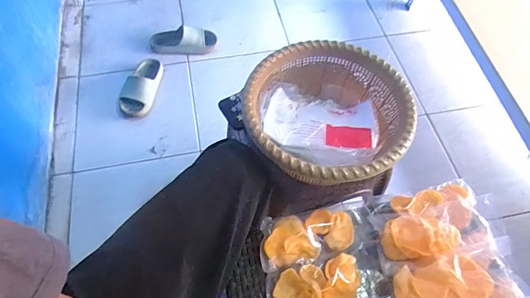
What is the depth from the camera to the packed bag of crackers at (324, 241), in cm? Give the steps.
Opposite edges: (261, 227), (385, 221)
True span across the view ~ 20.3 cm
Apparent span = sqrt((385 - 261)**2 + (227 - 221)**2) = 124 px
Focal length ~ 360 px
Distance = focal length * true span / apparent span = 360 * 20.3 / 124 = 58.9 cm
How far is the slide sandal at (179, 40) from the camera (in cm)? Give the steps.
Opposite edges: (149, 39), (217, 41)
True span across the view ~ 26.0 cm
Apparent span = sqrt((217 - 149)**2 + (41 - 39)**2) = 68 px
Distance = focal length * true span / apparent span = 360 * 26.0 / 68 = 137.6 cm
